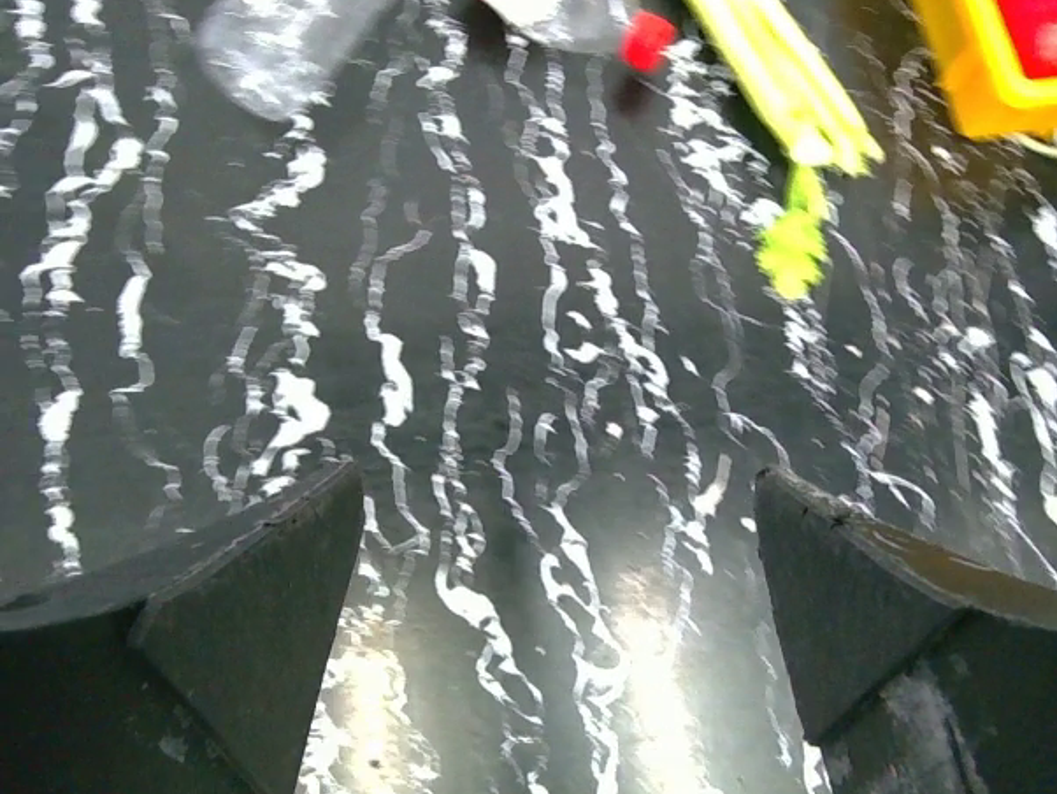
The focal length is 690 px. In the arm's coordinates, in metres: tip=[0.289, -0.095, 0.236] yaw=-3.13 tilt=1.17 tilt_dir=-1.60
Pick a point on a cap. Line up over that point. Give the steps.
Cap: at (650, 34)
Spot straight below the gripper: (520, 553)
Offset right in the picture ≈ 0.069 m
Offset up in the picture ≈ 0.304 m
Picture right, in the arm's axes = (cos(yaw), sin(yaw)) = (cos(-3.13), sin(-3.13)) = (-1.000, -0.012)
Picture up, in the arm's axes = (-sin(yaw), cos(yaw)) = (0.012, -1.000)
Move = offset right * picture right + offset up * picture up = 0.069 * (-1.000, -0.012) + 0.304 * (0.012, -1.000) = (-0.065, -0.305) m
New position = tip + move = (0.289, -0.095) + (-0.065, -0.305) = (0.224, -0.400) m
Length of the move = sqrt((-0.065)^2 + (-0.305)^2) = 0.312 m
Lined up before moving (within 0.02 m)? 0.312 >= 0.02, so no
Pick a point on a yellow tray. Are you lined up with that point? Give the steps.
Yellow tray: at (996, 102)
Spot straight below the gripper: (520, 553)
Offset right in the picture ≈ 0.285 m
Offset up in the picture ≈ 0.271 m
Picture right, in the arm's axes = (cos(yaw), sin(yaw)) = (cos(-3.13), sin(-3.13)) = (-1.000, -0.012)
Picture up, in the arm's axes = (-sin(yaw), cos(yaw)) = (0.012, -1.000)
Move = offset right * picture right + offset up * picture up = 0.285 * (-1.000, -0.012) + 0.271 * (0.012, -1.000) = (-0.282, -0.274) m
New position = tip + move = (0.289, -0.095) + (-0.282, -0.274) = (0.007, -0.369) m
Length of the move = sqrt((-0.282)^2 + (-0.274)^2) = 0.393 m
Lined up (within 0.02 m)? 0.393 >= 0.02, so no
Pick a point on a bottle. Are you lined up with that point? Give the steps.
Bottle: at (580, 7)
Spot straight below the gripper: (520, 553)
Offset right in the picture ≈ 0.027 m
Offset up in the picture ≈ 0.330 m
Picture right, in the arm's axes = (cos(yaw), sin(yaw)) = (cos(-3.13), sin(-3.13)) = (-1.000, -0.012)
Picture up, in the arm's axes = (-sin(yaw), cos(yaw)) = (0.012, -1.000)
Move = offset right * picture right + offset up * picture up = 0.027 * (-1.000, -0.012) + 0.330 * (0.012, -1.000) = (-0.023, -0.330) m
New position = tip + move = (0.289, -0.095) + (-0.023, -0.330) = (0.266, -0.425) m
Length of the move = sqrt((-0.023)^2 + (-0.330)^2) = 0.331 m
Lined up (within 0.02 m)? 0.331 >= 0.02, so no
